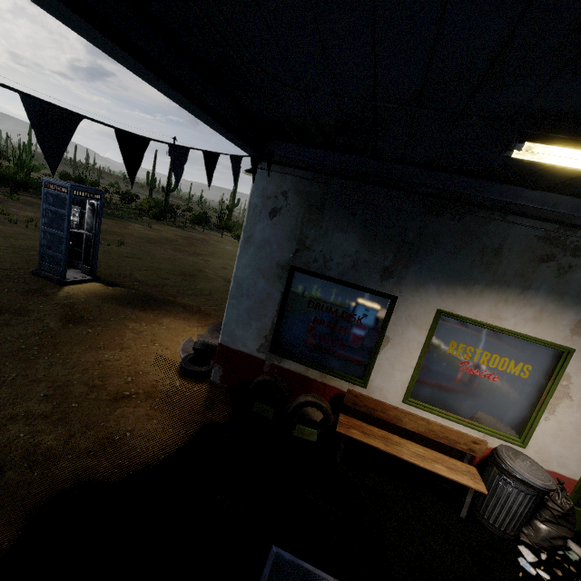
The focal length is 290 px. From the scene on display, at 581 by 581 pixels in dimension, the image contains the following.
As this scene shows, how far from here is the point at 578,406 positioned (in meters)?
3.91

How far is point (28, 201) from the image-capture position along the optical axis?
66.3 ft

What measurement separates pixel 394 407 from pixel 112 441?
395cm

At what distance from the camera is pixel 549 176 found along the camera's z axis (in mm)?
3020

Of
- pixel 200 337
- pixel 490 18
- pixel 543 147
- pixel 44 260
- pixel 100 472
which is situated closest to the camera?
pixel 490 18

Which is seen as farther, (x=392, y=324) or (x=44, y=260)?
(x=44, y=260)

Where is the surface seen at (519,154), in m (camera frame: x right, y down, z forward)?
(1.75, -1.03, 2.21)

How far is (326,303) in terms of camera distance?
15.6ft

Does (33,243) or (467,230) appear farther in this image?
(33,243)

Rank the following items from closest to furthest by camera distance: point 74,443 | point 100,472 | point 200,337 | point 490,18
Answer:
point 490,18, point 100,472, point 74,443, point 200,337

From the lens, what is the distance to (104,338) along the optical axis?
600 cm

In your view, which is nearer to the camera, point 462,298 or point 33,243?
point 462,298

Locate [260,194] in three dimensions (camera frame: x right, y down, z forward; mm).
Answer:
(-496, -1563, 4742)

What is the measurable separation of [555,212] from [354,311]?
2753mm

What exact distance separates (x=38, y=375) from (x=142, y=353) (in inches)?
63.2

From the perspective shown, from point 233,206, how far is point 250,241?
133 ft

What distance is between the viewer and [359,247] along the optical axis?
442cm

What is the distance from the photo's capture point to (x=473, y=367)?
4262mm

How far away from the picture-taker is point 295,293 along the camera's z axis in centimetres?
488

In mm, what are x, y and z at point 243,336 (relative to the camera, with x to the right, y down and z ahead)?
(-839, 822, 5211)

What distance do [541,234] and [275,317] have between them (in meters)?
3.89

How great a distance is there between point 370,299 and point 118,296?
23.8ft

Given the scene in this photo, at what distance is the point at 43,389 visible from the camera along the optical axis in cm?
421
